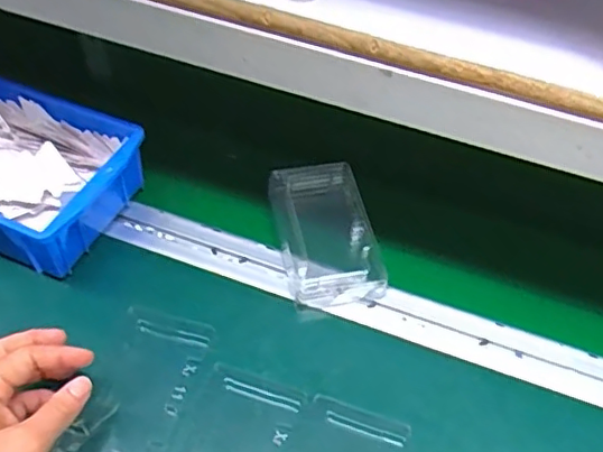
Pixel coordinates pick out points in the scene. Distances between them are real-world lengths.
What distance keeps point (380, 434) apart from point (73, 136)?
36.0 centimetres

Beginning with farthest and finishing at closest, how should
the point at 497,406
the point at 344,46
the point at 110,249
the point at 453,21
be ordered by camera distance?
the point at 110,249
the point at 497,406
the point at 453,21
the point at 344,46

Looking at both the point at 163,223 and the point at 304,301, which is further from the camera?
the point at 163,223

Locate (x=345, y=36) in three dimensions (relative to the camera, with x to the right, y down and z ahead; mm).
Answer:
(26, -110, 390)

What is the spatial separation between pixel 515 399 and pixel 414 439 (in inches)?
3.61

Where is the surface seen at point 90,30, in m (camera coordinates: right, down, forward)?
(-0.145, -0.134, 0.467)

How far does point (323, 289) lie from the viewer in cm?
53.7

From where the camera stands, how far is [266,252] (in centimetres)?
57.1

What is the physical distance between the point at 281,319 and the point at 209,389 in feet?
0.254

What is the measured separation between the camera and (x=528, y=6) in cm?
43.3

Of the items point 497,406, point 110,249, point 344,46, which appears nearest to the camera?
point 344,46

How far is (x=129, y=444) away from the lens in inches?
18.27

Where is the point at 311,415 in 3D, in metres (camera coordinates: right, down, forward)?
(0.007, 0.134, 0.471)

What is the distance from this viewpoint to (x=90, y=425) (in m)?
0.482

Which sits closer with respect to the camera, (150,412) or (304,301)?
(150,412)

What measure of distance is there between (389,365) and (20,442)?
256mm

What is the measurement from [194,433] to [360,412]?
117 millimetres

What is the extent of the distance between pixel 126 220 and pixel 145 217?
19 millimetres

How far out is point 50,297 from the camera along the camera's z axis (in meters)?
0.531

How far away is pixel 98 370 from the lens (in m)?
0.498

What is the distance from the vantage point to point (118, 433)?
47.2 centimetres

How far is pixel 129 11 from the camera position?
1.384 ft
